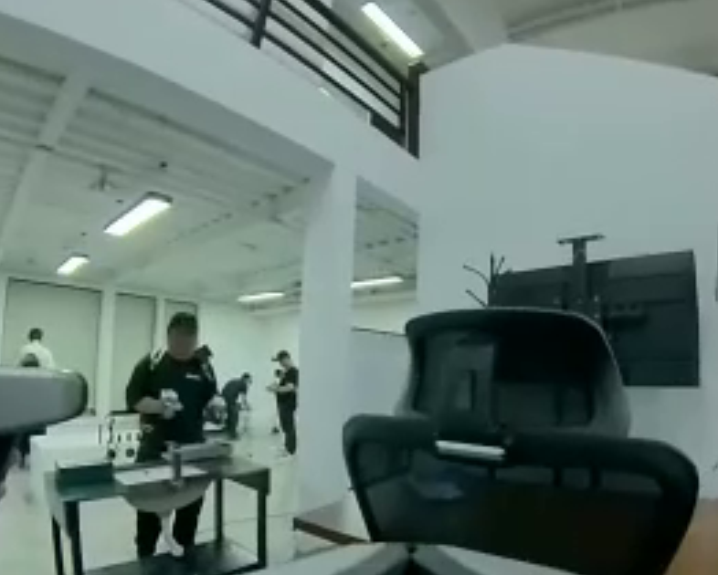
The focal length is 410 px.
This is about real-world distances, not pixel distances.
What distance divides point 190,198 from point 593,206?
10.307ft

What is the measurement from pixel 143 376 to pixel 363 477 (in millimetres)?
2025

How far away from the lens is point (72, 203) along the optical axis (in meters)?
3.447

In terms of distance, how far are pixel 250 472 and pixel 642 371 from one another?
6.685 ft

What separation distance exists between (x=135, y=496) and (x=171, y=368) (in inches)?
32.81

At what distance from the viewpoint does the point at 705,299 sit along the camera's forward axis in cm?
163.7

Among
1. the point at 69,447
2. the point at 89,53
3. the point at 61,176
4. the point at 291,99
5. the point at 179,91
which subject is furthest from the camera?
the point at 69,447

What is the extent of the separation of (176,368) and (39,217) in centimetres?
280.6

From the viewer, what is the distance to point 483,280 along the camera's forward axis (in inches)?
103.67

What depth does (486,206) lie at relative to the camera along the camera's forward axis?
8.934ft

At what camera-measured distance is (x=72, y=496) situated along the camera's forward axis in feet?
4.204

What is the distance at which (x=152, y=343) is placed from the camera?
5.959m

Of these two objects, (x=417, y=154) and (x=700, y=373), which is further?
(x=417, y=154)

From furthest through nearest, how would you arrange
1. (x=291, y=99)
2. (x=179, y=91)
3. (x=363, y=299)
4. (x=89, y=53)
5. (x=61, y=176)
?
(x=363, y=299)
(x=61, y=176)
(x=291, y=99)
(x=179, y=91)
(x=89, y=53)

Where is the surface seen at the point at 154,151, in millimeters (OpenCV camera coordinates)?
(-1440, -962, 2780)

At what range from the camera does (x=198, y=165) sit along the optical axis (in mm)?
2983

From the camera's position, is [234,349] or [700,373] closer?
[700,373]

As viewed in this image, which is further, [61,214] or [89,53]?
[61,214]

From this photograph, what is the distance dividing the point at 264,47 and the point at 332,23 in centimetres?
71.5

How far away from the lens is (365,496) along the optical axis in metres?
0.618

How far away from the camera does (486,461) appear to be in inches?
17.14

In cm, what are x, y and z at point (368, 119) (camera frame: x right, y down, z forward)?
(5.7, -132.8, 317.7)

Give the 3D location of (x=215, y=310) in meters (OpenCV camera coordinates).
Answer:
(-2.108, 0.318, 5.972)
